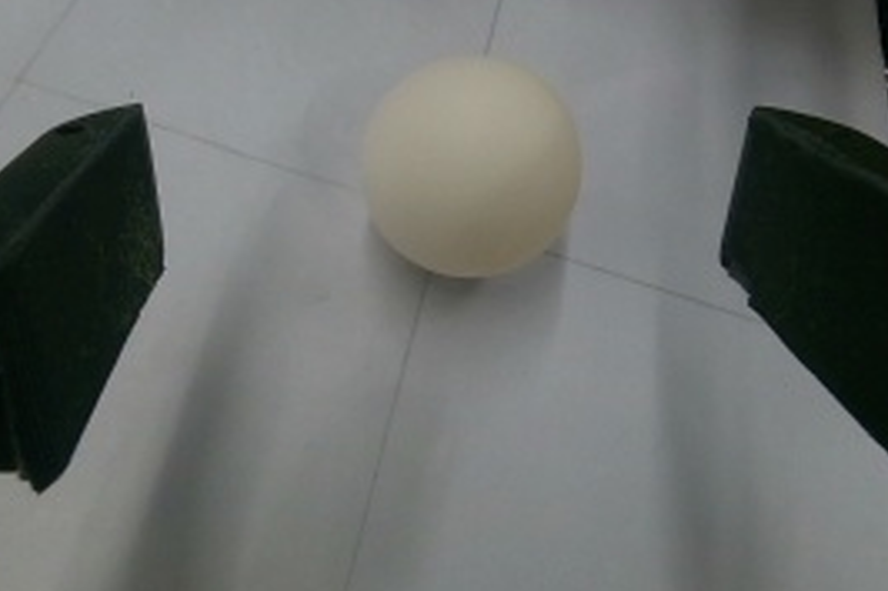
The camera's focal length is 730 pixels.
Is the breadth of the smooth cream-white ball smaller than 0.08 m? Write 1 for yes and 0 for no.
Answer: 1
